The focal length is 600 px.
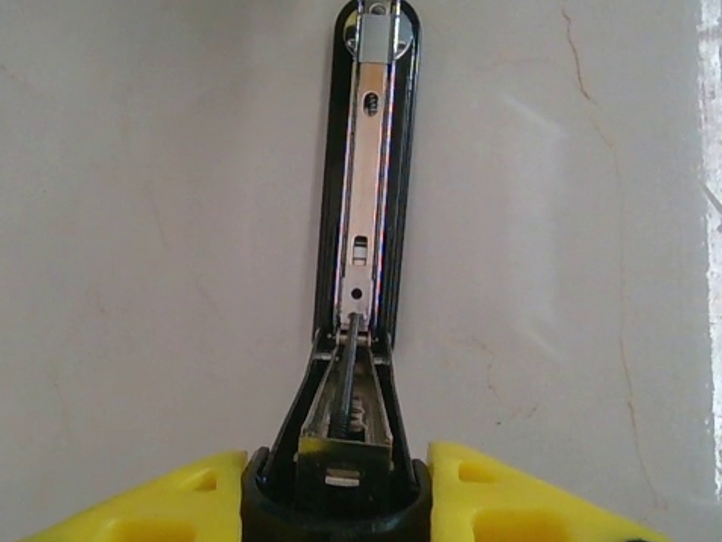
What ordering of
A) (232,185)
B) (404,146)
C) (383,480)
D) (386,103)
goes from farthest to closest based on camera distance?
1. (232,185)
2. (404,146)
3. (386,103)
4. (383,480)

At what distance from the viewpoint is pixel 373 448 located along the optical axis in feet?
0.260

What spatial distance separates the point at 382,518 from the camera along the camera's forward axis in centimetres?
7.3

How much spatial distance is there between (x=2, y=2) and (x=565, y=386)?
333mm

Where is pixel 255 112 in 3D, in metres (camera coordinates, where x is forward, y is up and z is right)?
(0.267, 0.072, -0.048)

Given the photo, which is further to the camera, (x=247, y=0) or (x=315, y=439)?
(x=247, y=0)

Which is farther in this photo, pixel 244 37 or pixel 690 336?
pixel 244 37

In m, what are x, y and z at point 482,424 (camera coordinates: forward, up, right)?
(0.237, -0.060, 0.047)

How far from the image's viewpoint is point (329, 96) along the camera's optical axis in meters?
0.261

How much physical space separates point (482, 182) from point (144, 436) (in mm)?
185

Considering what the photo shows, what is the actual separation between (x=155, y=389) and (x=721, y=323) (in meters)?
0.231

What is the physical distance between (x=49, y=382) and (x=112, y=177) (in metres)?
0.102

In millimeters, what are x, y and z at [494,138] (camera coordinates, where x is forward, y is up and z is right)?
(245, 54, 54)

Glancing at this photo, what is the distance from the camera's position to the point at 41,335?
278 mm

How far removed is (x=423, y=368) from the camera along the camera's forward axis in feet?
0.797

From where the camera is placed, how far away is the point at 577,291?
234 millimetres

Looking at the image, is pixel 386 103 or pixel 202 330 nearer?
pixel 386 103

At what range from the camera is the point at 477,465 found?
83 mm

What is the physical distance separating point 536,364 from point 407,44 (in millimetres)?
139

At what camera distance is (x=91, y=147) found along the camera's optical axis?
0.282 meters

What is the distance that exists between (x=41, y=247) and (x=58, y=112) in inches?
2.68

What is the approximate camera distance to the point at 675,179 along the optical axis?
9.10 inches

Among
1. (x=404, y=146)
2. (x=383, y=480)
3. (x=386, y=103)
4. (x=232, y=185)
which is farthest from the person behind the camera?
(x=232, y=185)
